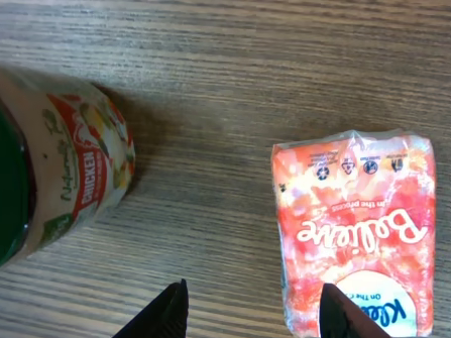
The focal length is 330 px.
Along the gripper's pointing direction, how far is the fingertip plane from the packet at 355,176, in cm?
2.9 cm
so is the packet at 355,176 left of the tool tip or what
nope
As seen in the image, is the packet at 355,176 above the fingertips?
yep
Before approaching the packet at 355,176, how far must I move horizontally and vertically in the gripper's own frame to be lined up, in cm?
3.4 cm right, then 2.6 cm up
